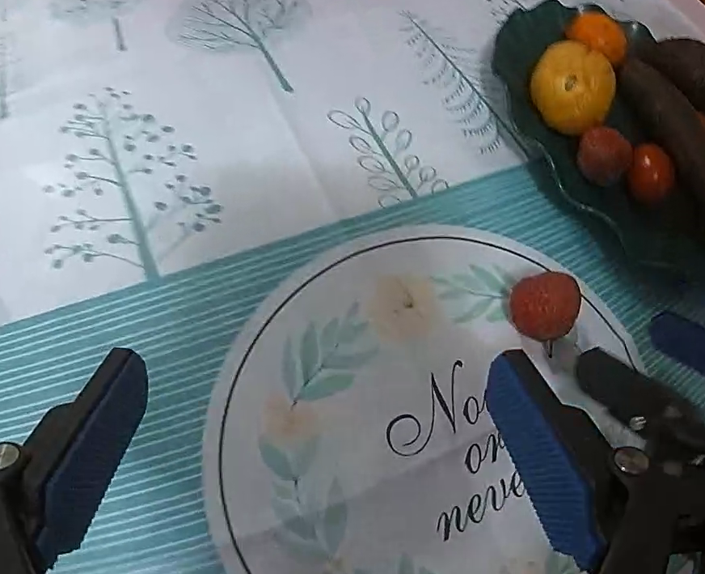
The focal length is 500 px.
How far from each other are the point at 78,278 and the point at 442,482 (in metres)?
0.170

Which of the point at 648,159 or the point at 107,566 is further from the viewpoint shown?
the point at 648,159

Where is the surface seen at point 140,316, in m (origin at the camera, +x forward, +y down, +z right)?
(0.188, 0.014, -0.085)

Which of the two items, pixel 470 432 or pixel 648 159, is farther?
pixel 648 159

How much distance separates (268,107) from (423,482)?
19.5cm

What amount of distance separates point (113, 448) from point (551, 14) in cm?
36.2

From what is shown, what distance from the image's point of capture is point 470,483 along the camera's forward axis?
180 millimetres

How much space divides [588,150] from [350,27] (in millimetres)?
167

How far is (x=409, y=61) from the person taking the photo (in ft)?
0.921

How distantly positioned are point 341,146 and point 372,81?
0.056 meters

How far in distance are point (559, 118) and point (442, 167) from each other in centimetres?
7.4

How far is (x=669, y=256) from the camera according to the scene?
223 millimetres

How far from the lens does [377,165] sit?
0.240m

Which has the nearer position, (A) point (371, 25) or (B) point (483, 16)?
(A) point (371, 25)

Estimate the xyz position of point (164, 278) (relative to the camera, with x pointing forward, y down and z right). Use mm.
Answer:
(197, -3, -78)

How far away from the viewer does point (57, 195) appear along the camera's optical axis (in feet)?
0.670

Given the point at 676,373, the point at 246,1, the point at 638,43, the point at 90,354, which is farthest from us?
the point at 638,43

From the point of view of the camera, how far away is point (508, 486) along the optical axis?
0.594ft

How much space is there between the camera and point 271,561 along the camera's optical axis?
15.7 cm

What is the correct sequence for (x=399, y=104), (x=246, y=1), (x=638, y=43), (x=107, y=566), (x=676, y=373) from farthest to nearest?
1. (x=638, y=43)
2. (x=246, y=1)
3. (x=399, y=104)
4. (x=676, y=373)
5. (x=107, y=566)

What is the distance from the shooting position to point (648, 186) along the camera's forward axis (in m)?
0.234

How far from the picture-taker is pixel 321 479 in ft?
0.569

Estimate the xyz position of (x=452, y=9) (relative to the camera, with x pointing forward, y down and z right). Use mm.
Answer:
(318, -199, 77)
